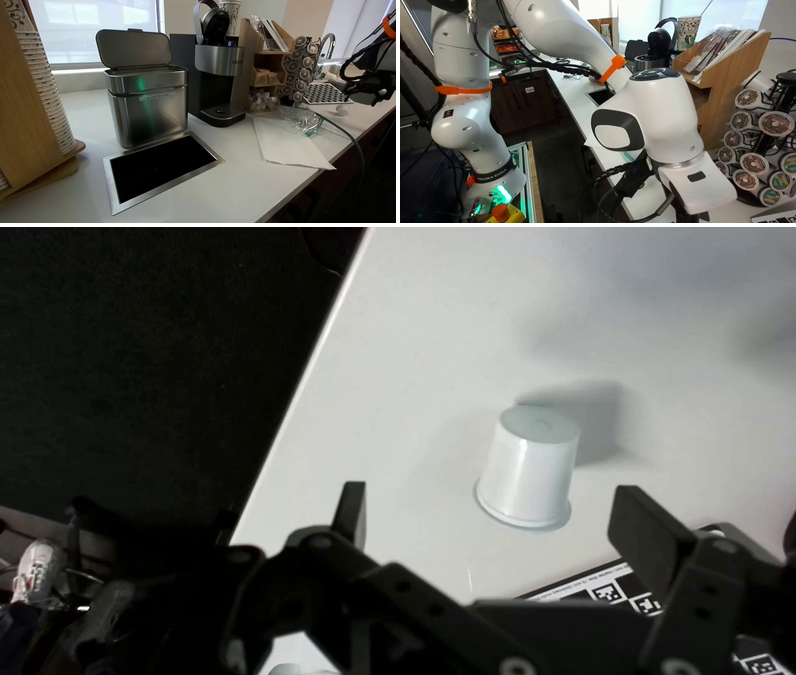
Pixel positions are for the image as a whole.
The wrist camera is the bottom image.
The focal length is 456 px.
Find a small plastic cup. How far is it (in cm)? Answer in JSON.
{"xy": [527, 479], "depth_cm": 20.5}
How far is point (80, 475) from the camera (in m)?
1.523
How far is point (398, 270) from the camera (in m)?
0.184
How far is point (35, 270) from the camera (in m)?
1.057
